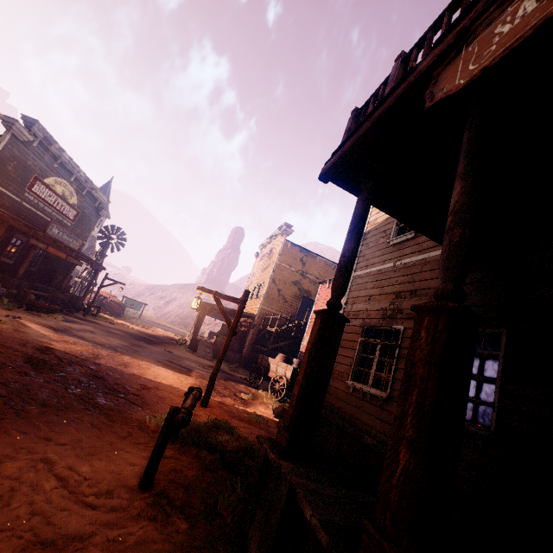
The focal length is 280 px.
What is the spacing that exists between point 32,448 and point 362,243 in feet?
28.6

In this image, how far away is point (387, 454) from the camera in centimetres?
181

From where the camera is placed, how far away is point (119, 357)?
32.5ft

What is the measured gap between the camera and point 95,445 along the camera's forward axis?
3775 millimetres

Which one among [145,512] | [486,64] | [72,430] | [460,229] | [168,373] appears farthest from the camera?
[168,373]

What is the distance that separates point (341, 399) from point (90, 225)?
23.7 meters

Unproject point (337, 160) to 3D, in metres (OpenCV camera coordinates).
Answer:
(0.83, -1.58, 3.76)

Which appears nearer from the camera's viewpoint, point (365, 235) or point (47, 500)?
point (47, 500)

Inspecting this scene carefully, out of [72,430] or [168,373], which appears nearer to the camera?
[72,430]

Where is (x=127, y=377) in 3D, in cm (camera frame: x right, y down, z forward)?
(-417, 281, 773)

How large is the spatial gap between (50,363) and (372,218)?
32.0ft

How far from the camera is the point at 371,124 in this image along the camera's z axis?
121 inches

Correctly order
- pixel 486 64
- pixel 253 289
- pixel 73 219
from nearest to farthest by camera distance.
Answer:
pixel 486 64 → pixel 73 219 → pixel 253 289

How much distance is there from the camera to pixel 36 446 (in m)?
3.32

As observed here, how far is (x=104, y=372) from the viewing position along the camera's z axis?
289 inches

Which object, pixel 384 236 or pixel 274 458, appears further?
pixel 384 236

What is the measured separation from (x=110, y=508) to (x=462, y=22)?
210 inches

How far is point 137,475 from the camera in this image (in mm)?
3455

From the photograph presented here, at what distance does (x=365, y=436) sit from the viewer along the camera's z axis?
220 inches

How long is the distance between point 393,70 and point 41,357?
362 inches

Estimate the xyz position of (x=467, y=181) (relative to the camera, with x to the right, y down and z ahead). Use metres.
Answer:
(1.52, -0.75, 2.20)

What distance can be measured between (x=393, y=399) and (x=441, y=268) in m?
4.30

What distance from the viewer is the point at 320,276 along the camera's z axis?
2458 centimetres
